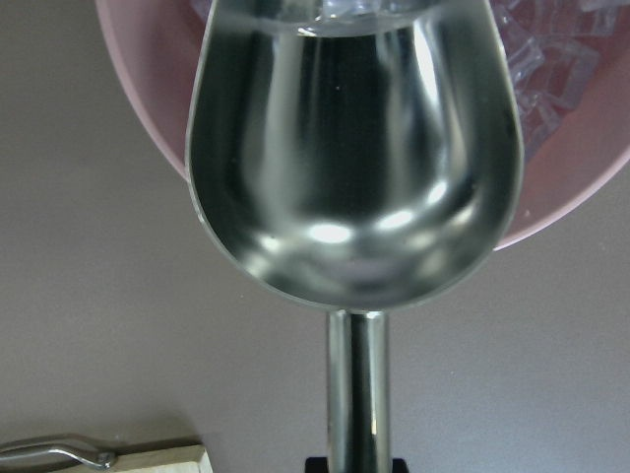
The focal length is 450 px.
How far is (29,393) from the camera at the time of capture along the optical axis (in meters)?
0.301

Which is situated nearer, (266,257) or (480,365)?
(266,257)

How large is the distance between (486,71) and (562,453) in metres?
0.280

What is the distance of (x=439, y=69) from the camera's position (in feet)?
0.493

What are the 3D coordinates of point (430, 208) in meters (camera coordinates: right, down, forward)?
(0.036, -0.008, 0.143)

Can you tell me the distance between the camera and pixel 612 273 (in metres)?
0.272

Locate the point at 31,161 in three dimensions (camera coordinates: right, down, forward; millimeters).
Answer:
(-164, -42, 261)

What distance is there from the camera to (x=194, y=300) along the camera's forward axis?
0.924 feet

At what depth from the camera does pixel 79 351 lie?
0.292 metres

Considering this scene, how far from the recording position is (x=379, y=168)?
14.8 cm

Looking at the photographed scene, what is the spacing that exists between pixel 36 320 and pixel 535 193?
29.2 cm

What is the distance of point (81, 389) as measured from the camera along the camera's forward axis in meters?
0.299

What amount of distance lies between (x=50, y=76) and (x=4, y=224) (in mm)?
93

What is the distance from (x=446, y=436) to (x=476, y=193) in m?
0.223

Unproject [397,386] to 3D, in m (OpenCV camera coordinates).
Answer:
(0.052, 0.098, 0.294)

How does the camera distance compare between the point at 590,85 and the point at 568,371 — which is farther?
the point at 568,371

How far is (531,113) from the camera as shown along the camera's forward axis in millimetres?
192

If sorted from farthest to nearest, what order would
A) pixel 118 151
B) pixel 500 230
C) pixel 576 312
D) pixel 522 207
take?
pixel 576 312, pixel 118 151, pixel 522 207, pixel 500 230

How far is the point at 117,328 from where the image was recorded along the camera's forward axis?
0.288 metres

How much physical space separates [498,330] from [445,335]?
3.3cm

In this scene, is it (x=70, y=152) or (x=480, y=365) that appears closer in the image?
(x=70, y=152)

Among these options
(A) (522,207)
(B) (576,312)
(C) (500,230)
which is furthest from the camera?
(B) (576,312)
